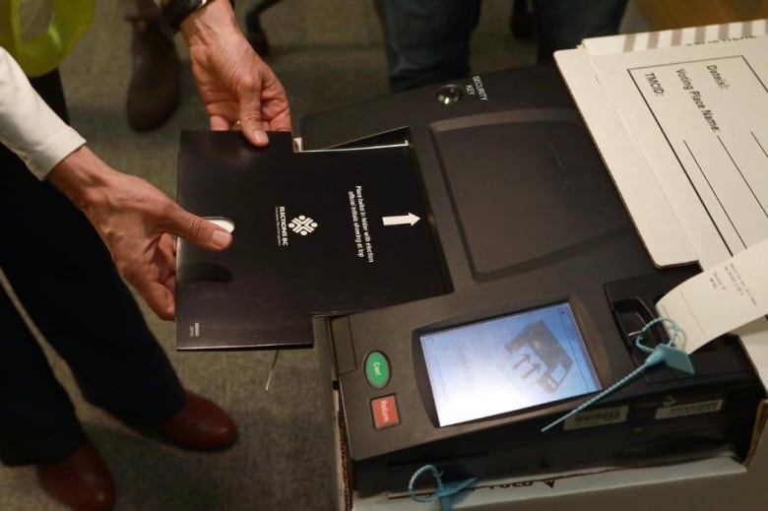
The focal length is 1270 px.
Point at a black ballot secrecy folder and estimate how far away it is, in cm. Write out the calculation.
Pixel: (298, 239)
Edges: (176, 261), (428, 218)
Apparent size = sqrt((428 - 176)^2 + (261 - 218)^2) = 256 px
Physical size: about 24.3 cm
Distance = focal length * physical size / apparent size = 1270 * 24.3 / 256 = 120.6 cm
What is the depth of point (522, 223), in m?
1.191
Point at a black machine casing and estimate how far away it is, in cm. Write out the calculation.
Pixel: (514, 263)
Edges: (416, 90), (612, 464)
Apparent size = sqrt((612 - 416)^2 + (464 - 90)^2) = 422 px
Physical size: about 38.4 cm
Distance = focal length * physical size / apparent size = 1270 * 38.4 / 422 = 115.6 cm
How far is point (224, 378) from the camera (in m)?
2.019
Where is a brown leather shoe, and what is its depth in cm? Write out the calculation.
Pixel: (152, 76)
Edges: (149, 130), (155, 21)
Apparent size = sqrt((155 - 149)^2 + (130 - 21)^2) = 109 px
Physical size: about 21.3 cm
Distance = focal length * physical size / apparent size = 1270 * 21.3 / 109 = 248.2 cm
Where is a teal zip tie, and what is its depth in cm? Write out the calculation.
Pixel: (650, 360)
Edges: (542, 431), (679, 331)
Apparent size = sqrt((679 - 542)^2 + (431 - 331)^2) = 170 px
Physical size: about 14.5 cm
Distance = focal length * physical size / apparent size = 1270 * 14.5 / 170 = 108.3 cm
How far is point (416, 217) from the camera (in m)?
1.224
